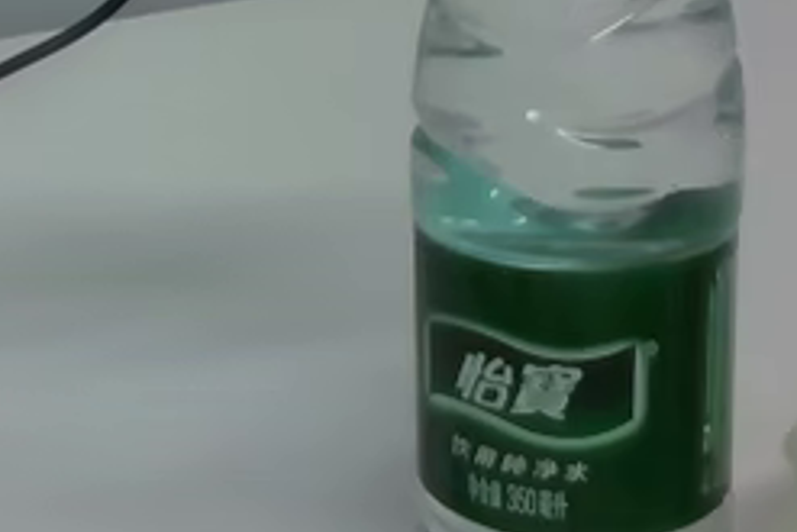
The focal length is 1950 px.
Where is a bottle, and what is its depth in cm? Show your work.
Location: (575, 78)
Endpoints: (417, 269), (734, 269)
Span in the image = 734 − 417 = 317 px
Physical span ≈ 5.5 cm
Distance = focal length × physical span / span in the image = 1950 × 5.5 / 317 = 33.8 cm
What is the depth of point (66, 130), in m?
0.671
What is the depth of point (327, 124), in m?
0.657
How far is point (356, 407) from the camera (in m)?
0.498
